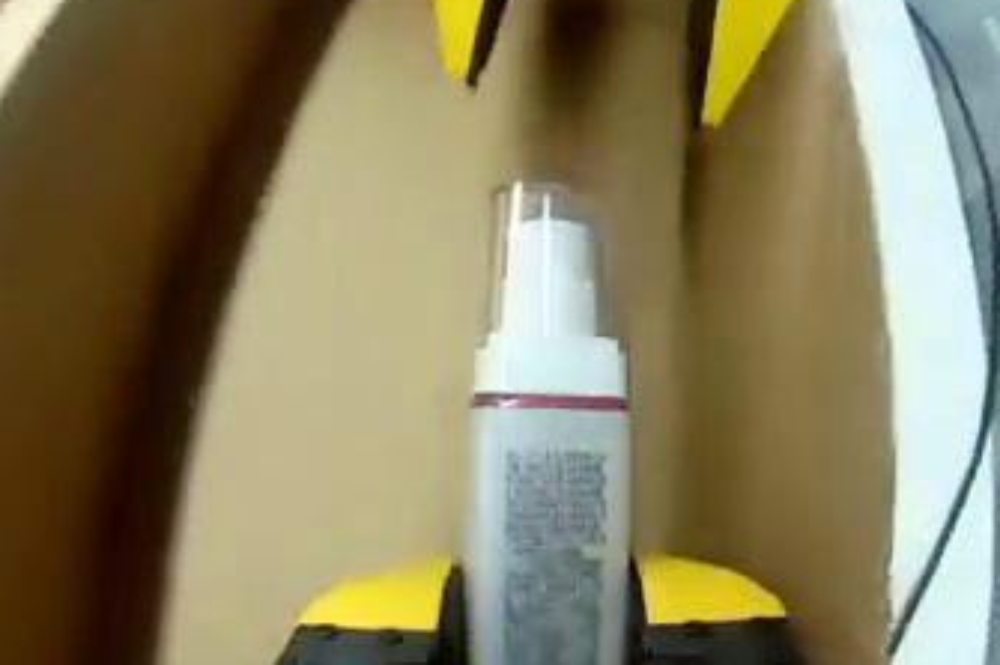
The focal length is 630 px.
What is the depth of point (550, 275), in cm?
11.2
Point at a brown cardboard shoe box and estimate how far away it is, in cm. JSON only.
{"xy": [141, 386], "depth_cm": 13.8}
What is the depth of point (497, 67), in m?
0.204
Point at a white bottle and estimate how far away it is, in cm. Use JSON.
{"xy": [544, 556], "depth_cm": 9.5}
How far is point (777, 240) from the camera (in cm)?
13.1
